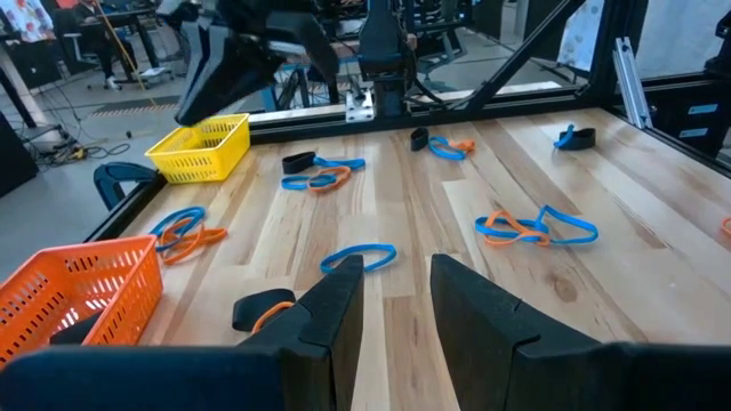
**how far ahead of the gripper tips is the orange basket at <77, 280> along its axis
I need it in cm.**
20.9 centimetres

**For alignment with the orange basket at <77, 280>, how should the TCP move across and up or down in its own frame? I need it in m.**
left: 0.290 metres; down: 0.129 metres

